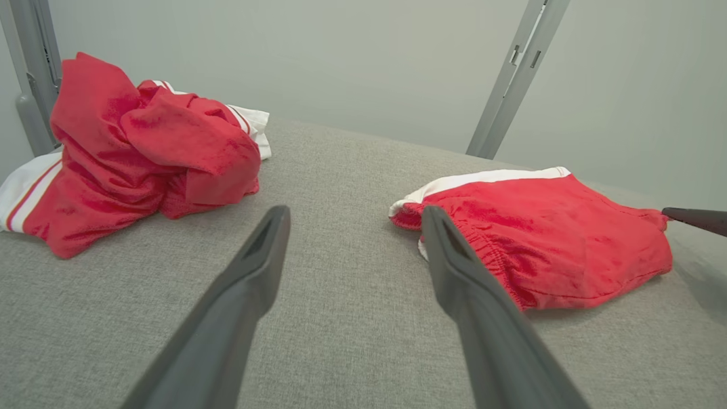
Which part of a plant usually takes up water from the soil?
The roots

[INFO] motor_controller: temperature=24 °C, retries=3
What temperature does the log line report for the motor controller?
24 °C

distance camera the point at pixel (555, 235)
25.6 cm

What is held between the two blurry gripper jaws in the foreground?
Nothing is held between those two jaws.

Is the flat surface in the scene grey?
Yes, it is grey.

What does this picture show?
Two red garments with white trim lie on a fabric-like surface, with open gripper jaws in the foreground and a dark pointed tip at the right edge.

